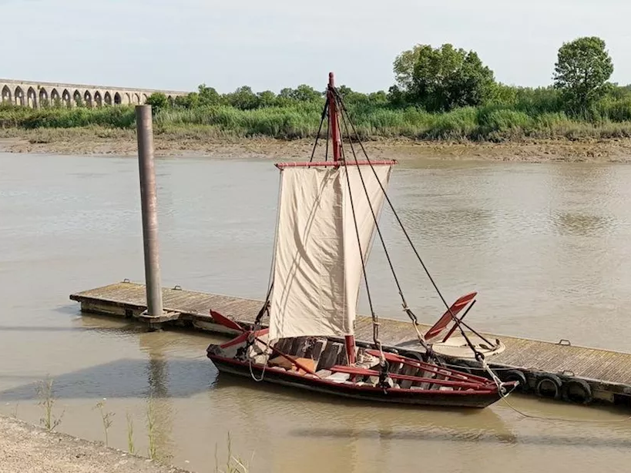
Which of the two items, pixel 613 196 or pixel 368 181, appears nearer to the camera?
pixel 368 181

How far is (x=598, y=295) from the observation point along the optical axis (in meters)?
15.9

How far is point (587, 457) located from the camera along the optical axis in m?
9.21

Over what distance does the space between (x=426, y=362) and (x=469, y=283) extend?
595 centimetres

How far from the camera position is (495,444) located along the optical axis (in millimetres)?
9685

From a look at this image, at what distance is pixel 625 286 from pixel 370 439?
8.43 meters

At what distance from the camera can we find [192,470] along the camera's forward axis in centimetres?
889

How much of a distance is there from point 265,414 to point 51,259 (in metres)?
10.9

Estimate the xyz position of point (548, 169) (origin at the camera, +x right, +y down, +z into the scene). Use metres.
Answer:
(9.98, -2.86, 38.87)

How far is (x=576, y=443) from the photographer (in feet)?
31.4

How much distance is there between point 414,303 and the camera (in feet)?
50.7

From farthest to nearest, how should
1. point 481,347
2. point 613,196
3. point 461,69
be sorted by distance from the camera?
point 461,69 > point 613,196 > point 481,347

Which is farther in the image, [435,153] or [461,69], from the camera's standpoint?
[461,69]

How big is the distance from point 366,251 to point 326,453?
344 centimetres

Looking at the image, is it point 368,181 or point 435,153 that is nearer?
point 368,181

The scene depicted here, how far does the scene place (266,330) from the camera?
12.0m

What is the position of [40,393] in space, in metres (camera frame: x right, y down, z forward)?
(-3.42, 1.95, 11.25)

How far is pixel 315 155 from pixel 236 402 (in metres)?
32.3

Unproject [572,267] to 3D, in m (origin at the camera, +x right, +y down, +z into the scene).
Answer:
(5.20, 0.63, 18.30)

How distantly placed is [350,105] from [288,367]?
49664 millimetres

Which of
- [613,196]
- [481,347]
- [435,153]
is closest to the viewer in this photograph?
[481,347]

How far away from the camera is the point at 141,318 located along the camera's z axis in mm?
14211

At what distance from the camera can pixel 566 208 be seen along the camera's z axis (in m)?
27.2
